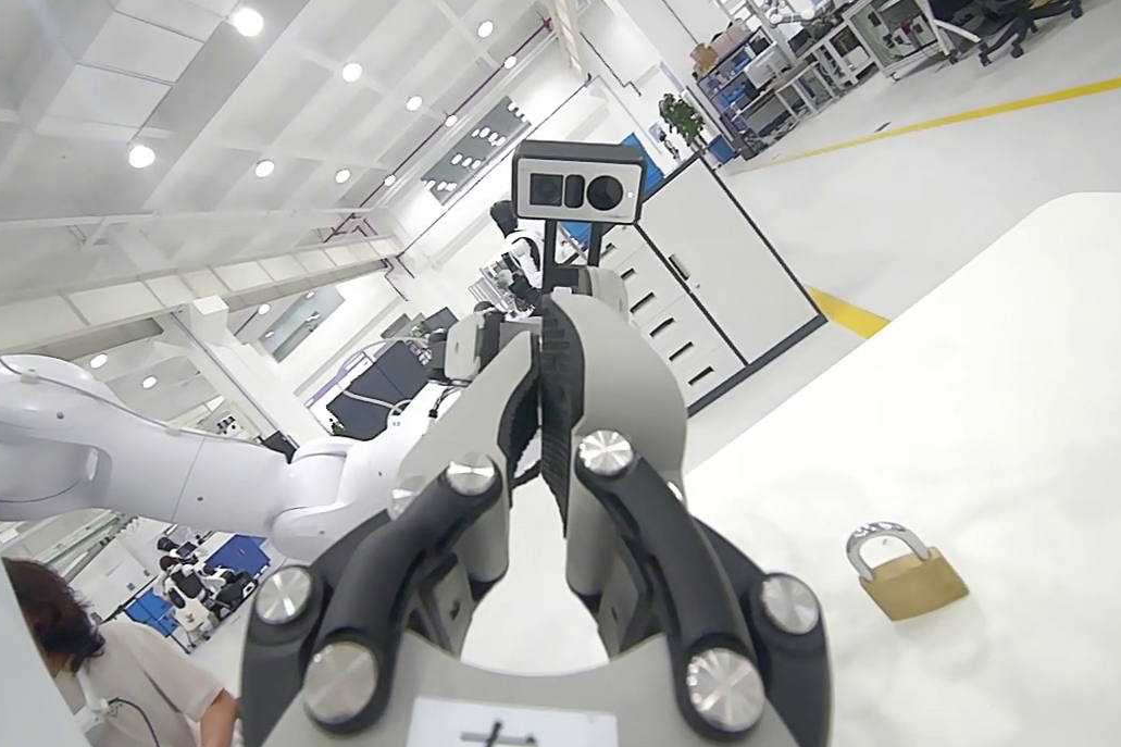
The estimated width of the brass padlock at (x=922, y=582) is 41 mm.
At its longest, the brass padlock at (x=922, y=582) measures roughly 58 mm.
